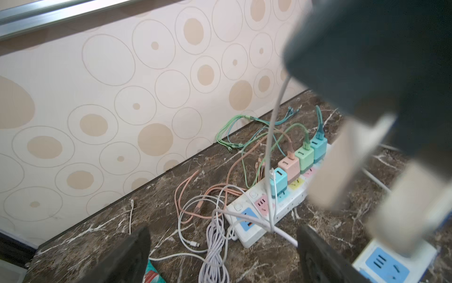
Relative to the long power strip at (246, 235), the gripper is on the left.
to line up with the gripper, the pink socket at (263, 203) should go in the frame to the left.
